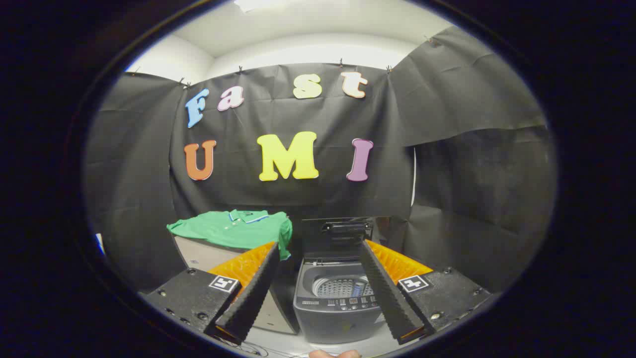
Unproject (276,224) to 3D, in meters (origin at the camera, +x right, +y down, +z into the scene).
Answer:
(-0.152, 0.163, 0.497)

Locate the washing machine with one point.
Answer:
(337, 303)

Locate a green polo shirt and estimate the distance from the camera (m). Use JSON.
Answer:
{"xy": [235, 229], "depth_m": 0.413}

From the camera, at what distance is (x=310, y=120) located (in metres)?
0.899

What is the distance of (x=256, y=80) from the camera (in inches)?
33.72

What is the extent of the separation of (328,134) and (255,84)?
69.7 cm

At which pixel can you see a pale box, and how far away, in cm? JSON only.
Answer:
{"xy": [198, 254], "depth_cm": 32.9}

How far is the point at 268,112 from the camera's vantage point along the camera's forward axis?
2.889ft

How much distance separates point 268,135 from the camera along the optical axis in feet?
2.919

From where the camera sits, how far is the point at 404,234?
85.3 centimetres

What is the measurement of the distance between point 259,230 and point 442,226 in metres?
0.841

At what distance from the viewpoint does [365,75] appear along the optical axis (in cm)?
87.2

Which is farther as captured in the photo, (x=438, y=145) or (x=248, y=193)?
(x=248, y=193)

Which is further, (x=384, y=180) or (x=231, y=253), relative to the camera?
(x=384, y=180)

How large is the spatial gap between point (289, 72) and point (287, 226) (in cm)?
112.2

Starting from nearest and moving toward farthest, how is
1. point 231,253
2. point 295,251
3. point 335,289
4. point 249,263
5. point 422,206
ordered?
point 249,263 < point 231,253 < point 335,289 < point 295,251 < point 422,206

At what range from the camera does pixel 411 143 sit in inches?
31.15

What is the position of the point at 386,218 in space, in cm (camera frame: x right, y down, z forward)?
(24.4, 16.2, 56.7)

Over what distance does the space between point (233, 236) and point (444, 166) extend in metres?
0.945

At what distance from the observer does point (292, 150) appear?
0.904 metres

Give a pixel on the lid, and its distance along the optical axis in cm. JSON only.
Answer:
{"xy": [342, 233], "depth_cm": 57.4}
